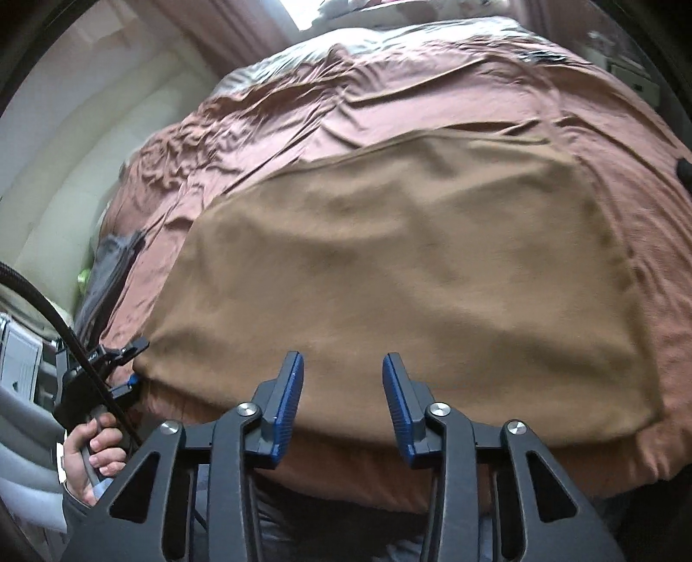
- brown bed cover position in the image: [302, 116]
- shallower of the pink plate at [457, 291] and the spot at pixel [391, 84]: Not found
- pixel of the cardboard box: Not in view
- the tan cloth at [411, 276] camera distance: 18.1 centimetres
